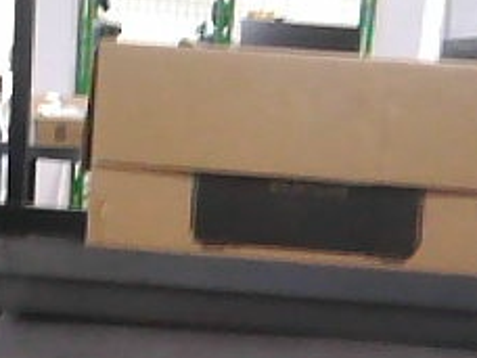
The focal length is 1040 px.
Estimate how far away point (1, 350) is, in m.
1.011
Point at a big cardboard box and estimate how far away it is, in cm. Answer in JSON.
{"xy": [260, 155], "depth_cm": 109.8}
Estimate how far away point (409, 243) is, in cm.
110.2
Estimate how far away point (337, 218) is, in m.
1.104
